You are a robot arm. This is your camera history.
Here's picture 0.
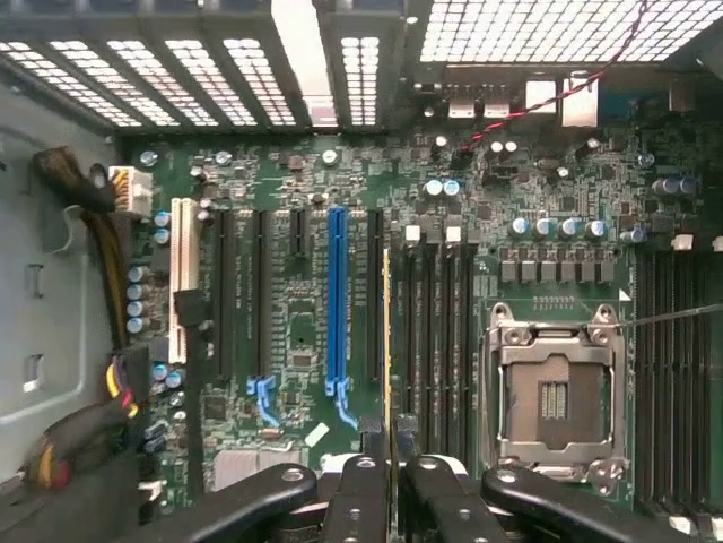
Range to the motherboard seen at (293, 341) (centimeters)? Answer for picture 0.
24.2 cm

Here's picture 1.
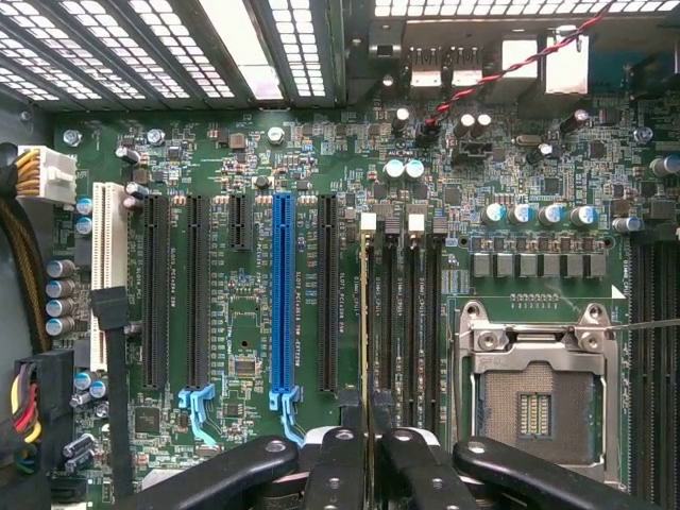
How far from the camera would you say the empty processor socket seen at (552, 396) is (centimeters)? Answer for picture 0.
23.5 cm

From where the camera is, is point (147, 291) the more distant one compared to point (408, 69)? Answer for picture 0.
Yes

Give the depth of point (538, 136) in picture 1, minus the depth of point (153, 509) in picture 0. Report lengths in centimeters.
-4.6 cm

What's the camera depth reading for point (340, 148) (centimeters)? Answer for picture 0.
24.3 cm

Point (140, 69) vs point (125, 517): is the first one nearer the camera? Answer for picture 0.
Yes

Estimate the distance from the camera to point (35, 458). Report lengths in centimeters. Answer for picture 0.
17.6 cm

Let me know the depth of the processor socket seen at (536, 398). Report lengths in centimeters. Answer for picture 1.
19.0 cm

